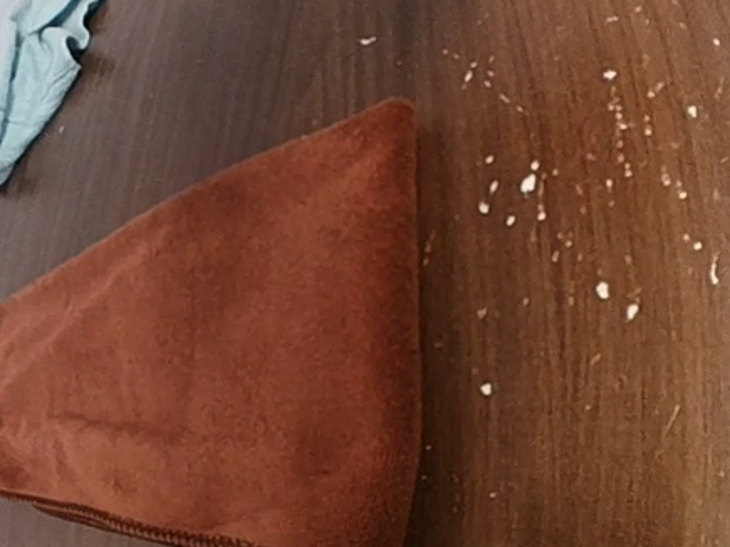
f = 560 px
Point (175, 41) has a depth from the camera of 0.321 m.
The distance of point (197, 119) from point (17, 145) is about 0.268 m.
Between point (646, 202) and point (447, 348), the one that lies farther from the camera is point (447, 348).
